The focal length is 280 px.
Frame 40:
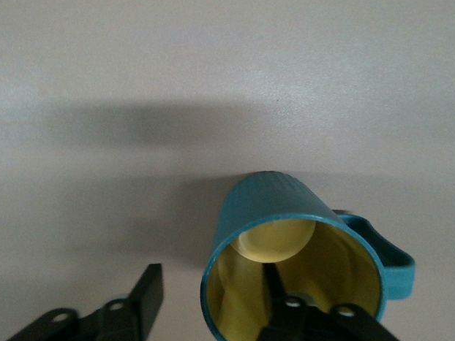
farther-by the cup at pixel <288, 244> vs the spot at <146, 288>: 3.3 in
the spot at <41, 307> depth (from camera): 9.2 in
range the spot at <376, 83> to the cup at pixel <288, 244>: 5.1 in
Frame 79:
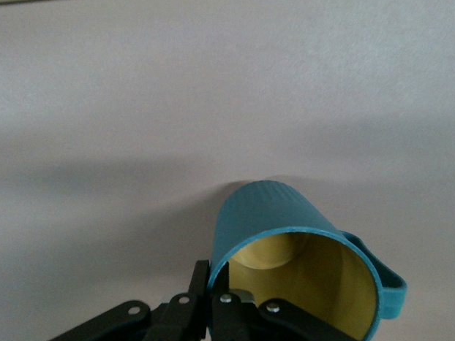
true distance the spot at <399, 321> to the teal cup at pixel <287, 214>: 8.5 in
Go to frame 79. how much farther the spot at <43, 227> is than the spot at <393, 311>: 4.2 in
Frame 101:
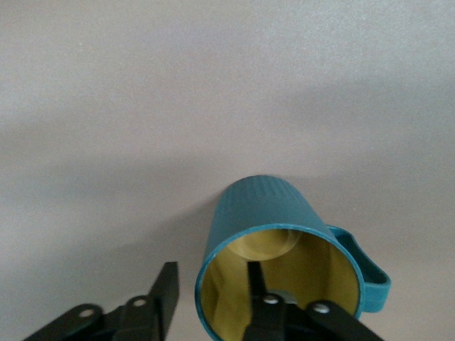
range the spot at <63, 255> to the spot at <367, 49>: 10.8 in
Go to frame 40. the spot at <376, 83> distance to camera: 7.6 in
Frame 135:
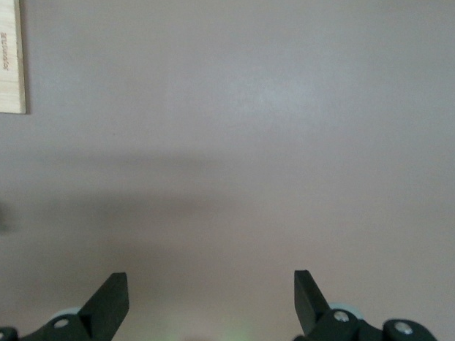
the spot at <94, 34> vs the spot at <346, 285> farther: the spot at <346, 285>
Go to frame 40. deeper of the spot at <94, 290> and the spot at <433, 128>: the spot at <94, 290>
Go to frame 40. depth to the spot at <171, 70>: 7.6 in
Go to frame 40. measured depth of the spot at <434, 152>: 7.9 in
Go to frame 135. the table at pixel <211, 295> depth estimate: 26.4 in
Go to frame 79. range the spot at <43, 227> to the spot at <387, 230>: 11.8 in
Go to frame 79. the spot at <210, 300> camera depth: 5.0 in
